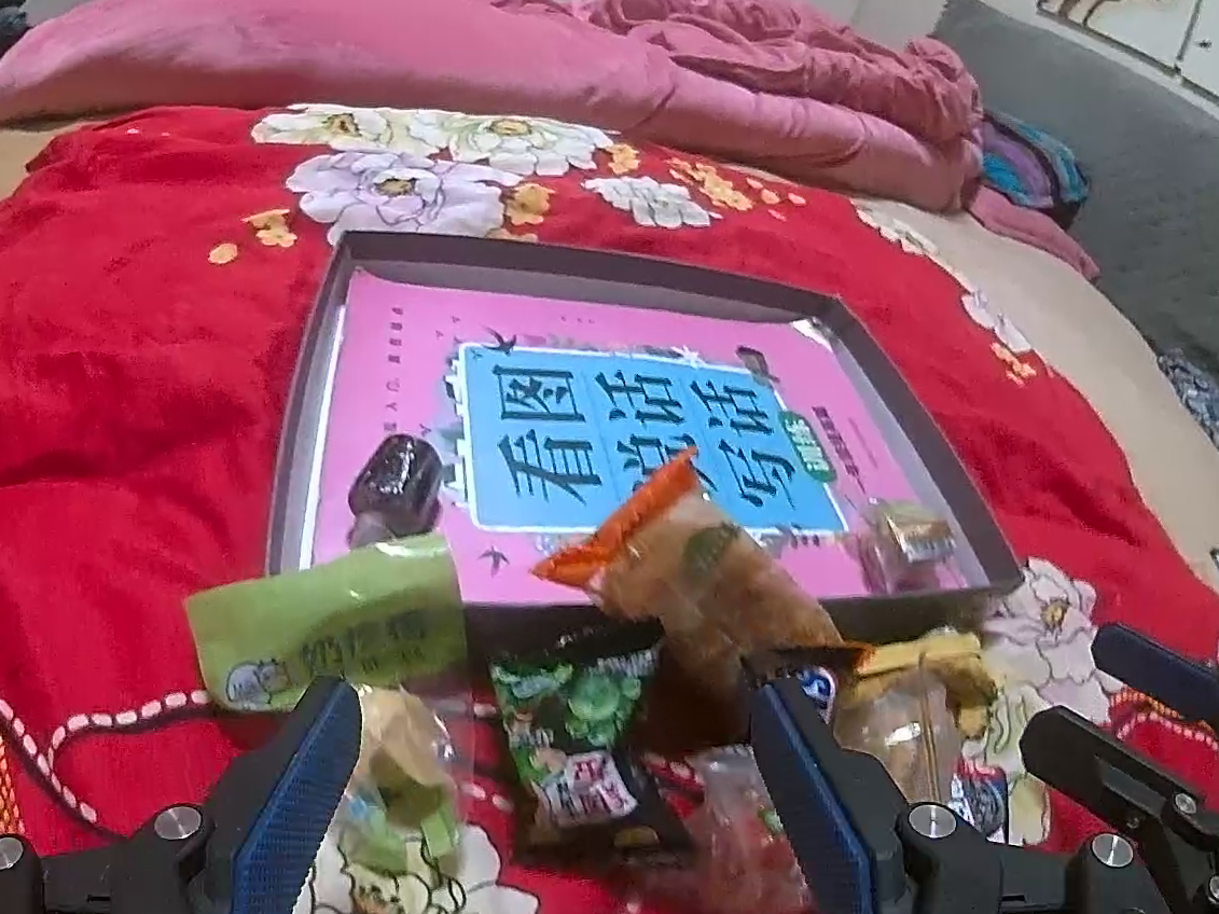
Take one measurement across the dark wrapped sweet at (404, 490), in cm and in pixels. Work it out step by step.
True span ≈ 3.1 cm
Edge pixels: (349, 490), (441, 490)
Span in pixels = 441 - 349 = 92 px
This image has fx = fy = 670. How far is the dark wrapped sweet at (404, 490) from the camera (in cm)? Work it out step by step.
Depth = focal length * true span / span in pixels = 670 * 3.1 / 92 = 22.6 cm
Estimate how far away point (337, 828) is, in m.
0.157
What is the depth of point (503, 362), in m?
0.306
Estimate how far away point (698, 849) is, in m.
0.152
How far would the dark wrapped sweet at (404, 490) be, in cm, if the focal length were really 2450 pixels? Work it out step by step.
Depth = focal length * true span / span in pixels = 2450 * 3.1 / 92 = 82.6 cm
